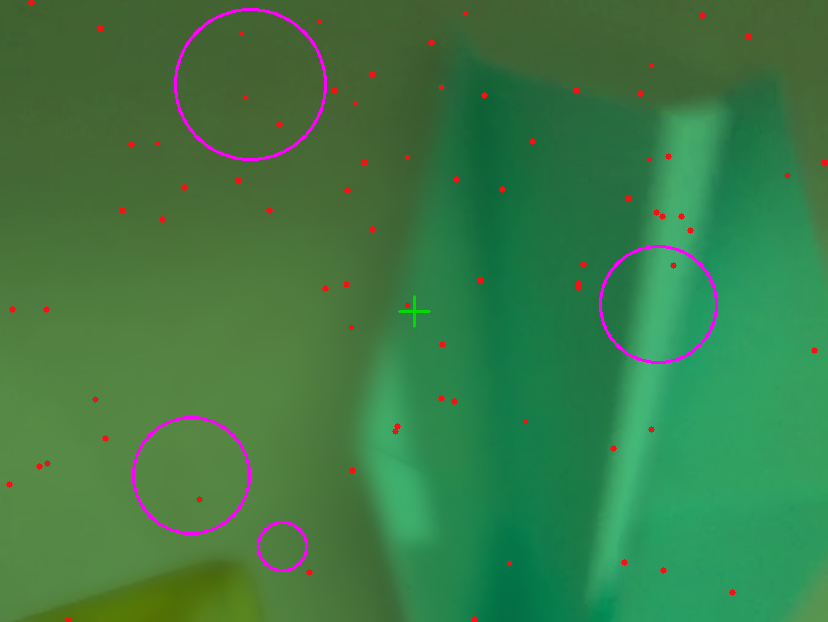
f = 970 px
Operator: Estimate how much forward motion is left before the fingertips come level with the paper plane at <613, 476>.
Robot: 0.085 m
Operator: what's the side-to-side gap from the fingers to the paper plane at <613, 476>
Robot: Right by 0.012 m
